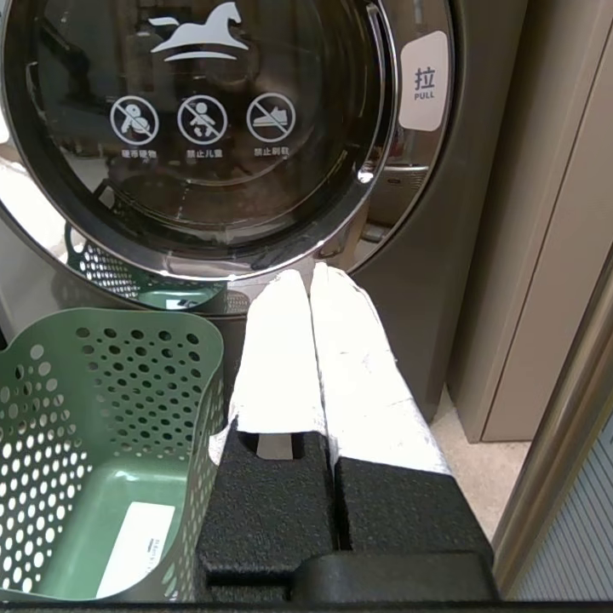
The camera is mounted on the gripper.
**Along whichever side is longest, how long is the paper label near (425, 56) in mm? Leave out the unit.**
92

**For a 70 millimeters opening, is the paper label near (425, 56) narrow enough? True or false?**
true

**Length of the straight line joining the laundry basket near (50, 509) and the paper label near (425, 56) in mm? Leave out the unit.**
738

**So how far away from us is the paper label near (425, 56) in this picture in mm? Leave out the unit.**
558

